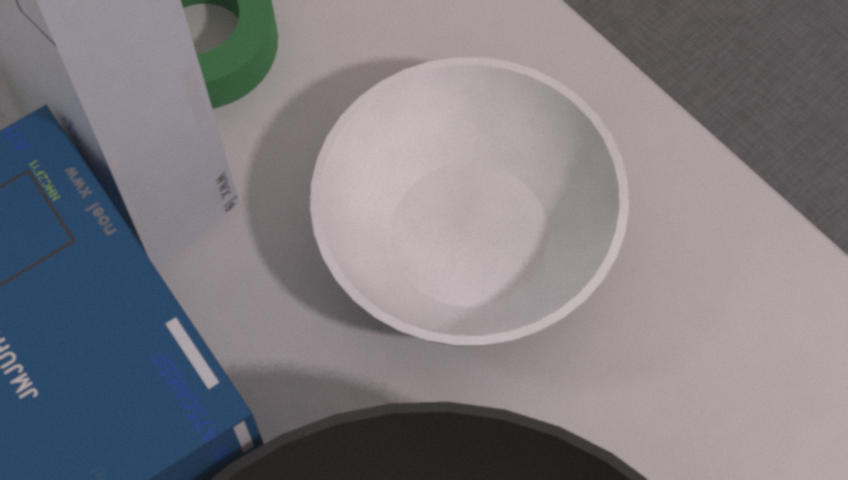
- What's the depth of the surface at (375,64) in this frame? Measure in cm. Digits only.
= 60.0
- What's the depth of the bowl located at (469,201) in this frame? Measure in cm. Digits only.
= 57.3
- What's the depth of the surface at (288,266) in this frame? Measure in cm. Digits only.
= 56.9
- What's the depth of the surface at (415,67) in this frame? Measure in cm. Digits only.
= 56.1
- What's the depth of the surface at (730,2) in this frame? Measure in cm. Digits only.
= 159.6
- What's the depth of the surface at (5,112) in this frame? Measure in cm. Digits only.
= 58.8
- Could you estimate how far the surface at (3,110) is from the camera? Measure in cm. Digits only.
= 58.8
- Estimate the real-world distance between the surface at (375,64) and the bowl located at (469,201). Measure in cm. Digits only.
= 6.5
